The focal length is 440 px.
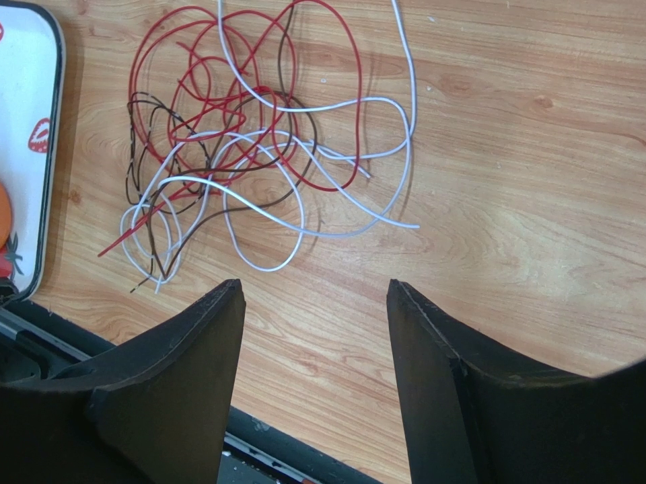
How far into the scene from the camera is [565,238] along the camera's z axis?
0.241 meters

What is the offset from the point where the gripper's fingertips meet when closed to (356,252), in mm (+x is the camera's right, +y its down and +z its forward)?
(25, -10, 138)

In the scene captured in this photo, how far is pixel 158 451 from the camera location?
0.072 m

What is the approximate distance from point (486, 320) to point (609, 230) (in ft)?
0.270

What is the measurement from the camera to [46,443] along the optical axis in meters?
0.048

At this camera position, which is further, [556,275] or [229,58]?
[229,58]

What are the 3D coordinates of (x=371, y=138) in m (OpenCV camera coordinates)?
(0.031, -0.066, 0.277)

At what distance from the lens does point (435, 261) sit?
269mm

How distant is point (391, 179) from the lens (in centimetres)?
27.4

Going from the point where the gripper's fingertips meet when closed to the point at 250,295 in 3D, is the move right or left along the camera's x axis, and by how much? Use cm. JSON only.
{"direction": "left", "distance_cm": 5.0}

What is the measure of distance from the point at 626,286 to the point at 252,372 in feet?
0.811

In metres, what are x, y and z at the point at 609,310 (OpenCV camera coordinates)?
(0.156, 0.037, 0.237)

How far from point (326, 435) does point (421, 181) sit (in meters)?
0.189

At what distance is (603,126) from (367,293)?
0.163 metres

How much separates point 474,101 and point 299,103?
0.112 m

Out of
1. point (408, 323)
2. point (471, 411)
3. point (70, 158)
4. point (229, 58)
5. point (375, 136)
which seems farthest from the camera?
point (70, 158)

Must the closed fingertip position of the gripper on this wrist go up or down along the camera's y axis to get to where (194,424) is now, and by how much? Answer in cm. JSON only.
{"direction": "down", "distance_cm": 2.2}

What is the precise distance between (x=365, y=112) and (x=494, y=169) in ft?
0.282

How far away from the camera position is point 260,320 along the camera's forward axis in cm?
32.0

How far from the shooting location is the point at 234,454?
341mm

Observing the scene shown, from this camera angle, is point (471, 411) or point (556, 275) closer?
point (471, 411)

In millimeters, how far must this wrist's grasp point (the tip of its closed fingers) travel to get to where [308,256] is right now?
152

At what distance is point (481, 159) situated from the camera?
25.4 cm

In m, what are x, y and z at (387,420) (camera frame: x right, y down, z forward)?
(0.043, 0.119, 0.290)

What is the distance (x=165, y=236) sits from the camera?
34.6 centimetres

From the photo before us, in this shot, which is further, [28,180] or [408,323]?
[28,180]

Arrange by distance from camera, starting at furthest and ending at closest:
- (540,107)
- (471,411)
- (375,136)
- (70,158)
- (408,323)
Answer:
(70,158), (375,136), (540,107), (408,323), (471,411)
